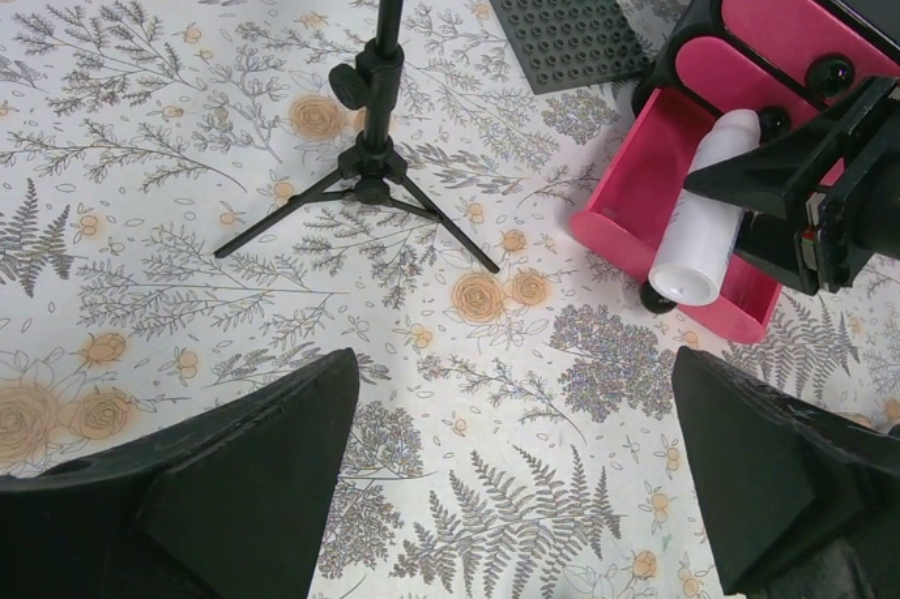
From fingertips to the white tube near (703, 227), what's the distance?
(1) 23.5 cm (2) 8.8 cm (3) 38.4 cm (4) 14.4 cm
1
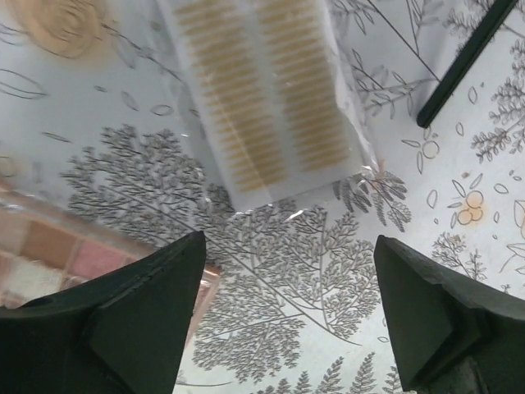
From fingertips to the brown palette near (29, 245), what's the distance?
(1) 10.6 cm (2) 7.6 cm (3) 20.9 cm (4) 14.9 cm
1
